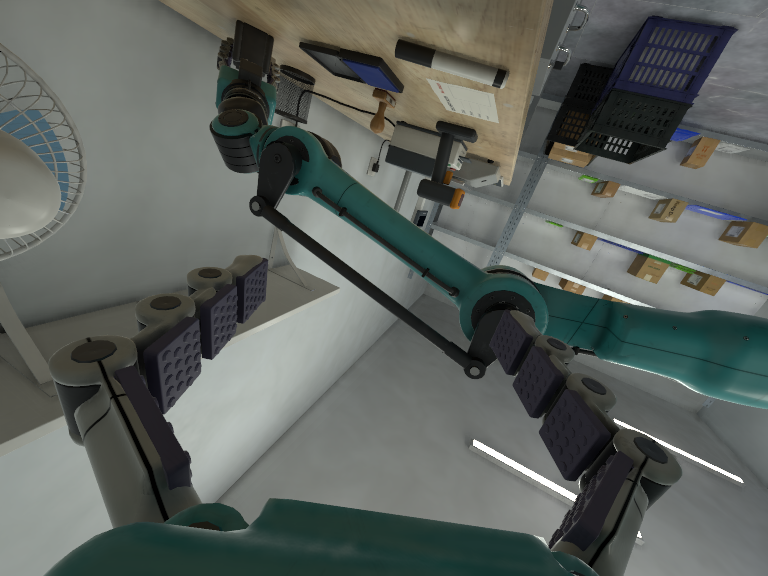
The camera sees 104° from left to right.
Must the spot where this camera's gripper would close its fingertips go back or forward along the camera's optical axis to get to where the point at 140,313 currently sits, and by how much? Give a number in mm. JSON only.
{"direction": "back", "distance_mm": 64}

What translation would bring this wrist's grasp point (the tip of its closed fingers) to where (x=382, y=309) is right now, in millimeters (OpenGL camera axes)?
(-16, -204, -2817)

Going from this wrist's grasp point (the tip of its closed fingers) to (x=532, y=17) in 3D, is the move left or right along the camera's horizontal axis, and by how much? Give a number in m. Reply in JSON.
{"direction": "right", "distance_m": 0.117}

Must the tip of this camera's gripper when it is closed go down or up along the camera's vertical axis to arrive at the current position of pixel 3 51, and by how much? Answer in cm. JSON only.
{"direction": "up", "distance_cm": 25.8}

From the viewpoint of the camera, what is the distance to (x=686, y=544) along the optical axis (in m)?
2.104

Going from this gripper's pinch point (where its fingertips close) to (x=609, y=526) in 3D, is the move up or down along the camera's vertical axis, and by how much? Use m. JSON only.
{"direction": "down", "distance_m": 0.041}

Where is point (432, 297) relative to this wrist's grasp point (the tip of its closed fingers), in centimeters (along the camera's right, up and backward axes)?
(83.6, -15.6, -503.7)

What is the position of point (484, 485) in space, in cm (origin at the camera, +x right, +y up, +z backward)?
(67.8, -133.3, -202.8)

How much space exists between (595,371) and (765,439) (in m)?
1.609

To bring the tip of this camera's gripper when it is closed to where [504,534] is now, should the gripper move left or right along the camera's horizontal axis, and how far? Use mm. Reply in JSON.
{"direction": "right", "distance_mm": 18}

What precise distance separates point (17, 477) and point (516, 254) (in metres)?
3.383

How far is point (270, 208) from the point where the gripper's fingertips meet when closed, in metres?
0.279

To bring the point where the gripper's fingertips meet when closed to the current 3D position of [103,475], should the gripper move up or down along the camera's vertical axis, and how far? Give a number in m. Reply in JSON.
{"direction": "down", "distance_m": 0.027}

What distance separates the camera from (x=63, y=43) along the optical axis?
446mm

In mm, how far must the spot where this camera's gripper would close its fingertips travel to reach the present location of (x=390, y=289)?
2778

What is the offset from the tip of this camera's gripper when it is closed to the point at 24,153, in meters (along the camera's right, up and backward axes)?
(-0.322, 0.128, -0.119)

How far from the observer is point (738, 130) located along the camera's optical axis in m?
2.134

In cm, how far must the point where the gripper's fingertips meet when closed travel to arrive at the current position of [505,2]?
26.0

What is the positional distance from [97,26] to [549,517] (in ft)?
9.383

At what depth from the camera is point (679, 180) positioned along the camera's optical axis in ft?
8.270
